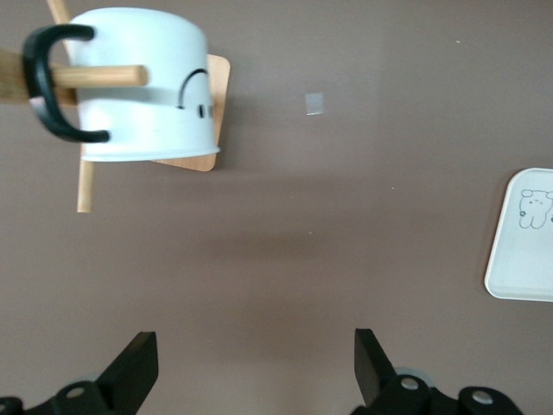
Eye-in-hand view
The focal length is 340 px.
> For the quickest grab of the mug, should the gripper parked at the right or left edge of the picture be used?
Left.
> If you tore the picture into two strips with a vertical tear separating the mug from the black loop handle, which strip would the mug be on, the right or left strip?
Right.
> Which half of the picture (left or right) would you mask so that the black loop handle disappears?
Left.
> Reading the image line by line, starting at the top like a page of text, which of the black loop handle or the mug comes later?
The mug.
